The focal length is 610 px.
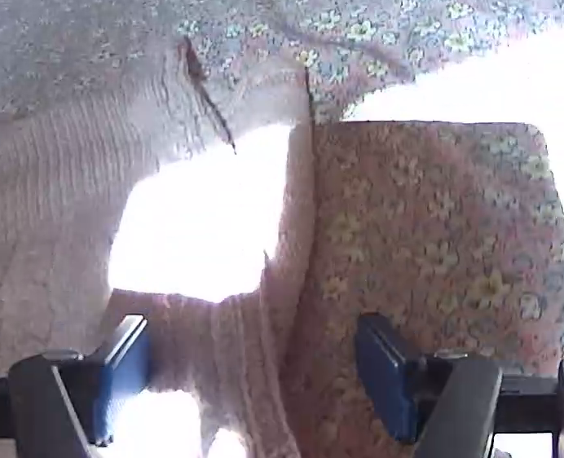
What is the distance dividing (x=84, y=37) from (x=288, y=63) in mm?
155

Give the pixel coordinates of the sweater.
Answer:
(236, 359)

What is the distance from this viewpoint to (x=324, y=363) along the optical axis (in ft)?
0.489

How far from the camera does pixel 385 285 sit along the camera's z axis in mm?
157

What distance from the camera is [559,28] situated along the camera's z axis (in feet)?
0.689

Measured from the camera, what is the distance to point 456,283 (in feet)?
0.495

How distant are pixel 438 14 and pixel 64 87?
19.6 centimetres

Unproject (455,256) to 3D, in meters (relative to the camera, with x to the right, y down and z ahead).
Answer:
(0.046, 0.007, 0.155)

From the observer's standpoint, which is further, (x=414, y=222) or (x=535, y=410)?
(x=414, y=222)

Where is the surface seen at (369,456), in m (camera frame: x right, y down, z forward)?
(0.020, 0.052, 0.132)

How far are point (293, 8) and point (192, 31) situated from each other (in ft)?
0.174

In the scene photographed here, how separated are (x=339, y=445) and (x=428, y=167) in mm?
84

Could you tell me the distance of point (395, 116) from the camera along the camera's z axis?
210 millimetres

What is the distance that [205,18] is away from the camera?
0.297m

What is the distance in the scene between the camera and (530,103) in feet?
0.632

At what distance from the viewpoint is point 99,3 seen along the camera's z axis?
1.177ft

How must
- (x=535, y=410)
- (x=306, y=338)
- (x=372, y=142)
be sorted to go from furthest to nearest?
(x=372, y=142) > (x=306, y=338) > (x=535, y=410)
